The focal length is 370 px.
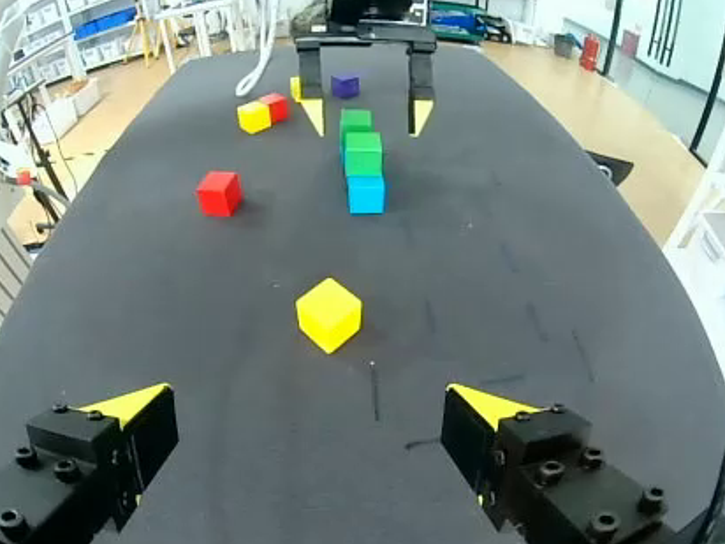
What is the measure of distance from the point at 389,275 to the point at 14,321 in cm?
35.1

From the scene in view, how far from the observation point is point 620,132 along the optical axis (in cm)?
222.4

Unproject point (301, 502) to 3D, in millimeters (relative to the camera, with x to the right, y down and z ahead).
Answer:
(-30, 128, 175)

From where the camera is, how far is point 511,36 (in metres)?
3.535

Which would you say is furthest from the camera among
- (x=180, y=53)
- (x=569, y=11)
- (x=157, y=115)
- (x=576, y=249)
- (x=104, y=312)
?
(x=569, y=11)

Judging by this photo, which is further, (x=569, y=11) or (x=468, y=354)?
(x=569, y=11)

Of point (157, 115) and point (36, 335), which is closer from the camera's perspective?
point (36, 335)

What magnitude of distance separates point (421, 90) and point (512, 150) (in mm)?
164

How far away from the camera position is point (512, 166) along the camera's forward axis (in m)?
0.393

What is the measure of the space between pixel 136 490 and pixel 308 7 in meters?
4.387

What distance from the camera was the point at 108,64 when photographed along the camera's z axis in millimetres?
3286

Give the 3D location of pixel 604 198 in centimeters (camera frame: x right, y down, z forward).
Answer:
(28.6, -8.3, 36.4)

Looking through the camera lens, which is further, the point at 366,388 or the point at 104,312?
the point at 104,312

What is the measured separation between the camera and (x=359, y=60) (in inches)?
24.67

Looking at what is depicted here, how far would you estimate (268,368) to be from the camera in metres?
0.231

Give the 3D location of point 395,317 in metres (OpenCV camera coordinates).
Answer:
(0.023, 0.032, 0.260)

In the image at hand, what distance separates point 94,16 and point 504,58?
4645 mm

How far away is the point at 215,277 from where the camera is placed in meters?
0.280

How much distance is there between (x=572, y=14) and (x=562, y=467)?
556.3cm

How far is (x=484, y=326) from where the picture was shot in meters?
0.256

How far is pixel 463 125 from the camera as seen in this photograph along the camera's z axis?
0.453 meters

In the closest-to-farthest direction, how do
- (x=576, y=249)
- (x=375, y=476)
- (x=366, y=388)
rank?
(x=375, y=476), (x=366, y=388), (x=576, y=249)

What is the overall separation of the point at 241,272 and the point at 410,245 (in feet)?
0.454
